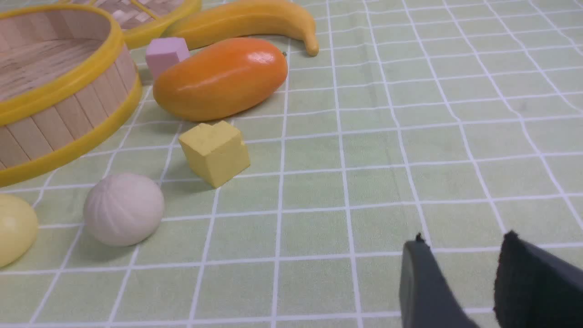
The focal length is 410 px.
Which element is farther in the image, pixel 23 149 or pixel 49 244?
pixel 23 149

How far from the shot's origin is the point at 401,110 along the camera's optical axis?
1.201 feet

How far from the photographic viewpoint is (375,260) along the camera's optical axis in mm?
257

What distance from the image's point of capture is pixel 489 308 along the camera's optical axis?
22.8 centimetres

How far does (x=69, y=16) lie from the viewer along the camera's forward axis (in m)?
0.455

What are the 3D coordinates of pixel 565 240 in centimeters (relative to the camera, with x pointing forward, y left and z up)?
(25.5, -16.3, -4.2)

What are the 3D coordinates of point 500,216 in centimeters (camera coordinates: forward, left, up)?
(27.3, -13.2, -2.9)

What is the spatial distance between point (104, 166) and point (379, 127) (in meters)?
0.235

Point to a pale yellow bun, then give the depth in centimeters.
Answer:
[13,230], 26.9 centimeters

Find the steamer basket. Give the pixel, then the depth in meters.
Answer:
(58,114), 0.336 meters

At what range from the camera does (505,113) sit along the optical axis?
348 mm

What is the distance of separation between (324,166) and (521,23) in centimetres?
30.4

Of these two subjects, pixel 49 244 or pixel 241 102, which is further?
pixel 241 102

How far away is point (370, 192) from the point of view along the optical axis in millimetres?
300

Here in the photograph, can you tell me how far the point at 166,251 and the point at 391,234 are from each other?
0.492ft

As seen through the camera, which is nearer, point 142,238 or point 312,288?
point 312,288

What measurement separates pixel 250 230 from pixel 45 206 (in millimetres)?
168

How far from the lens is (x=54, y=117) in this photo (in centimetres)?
33.5

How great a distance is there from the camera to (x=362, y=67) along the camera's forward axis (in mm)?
426
